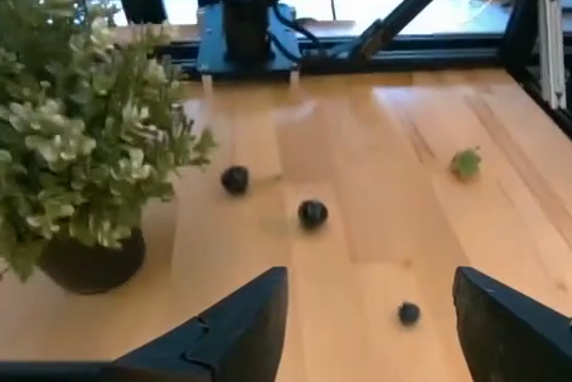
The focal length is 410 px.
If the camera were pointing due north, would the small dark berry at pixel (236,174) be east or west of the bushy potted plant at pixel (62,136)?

east

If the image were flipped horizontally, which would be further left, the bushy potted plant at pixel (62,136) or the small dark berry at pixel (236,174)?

the small dark berry

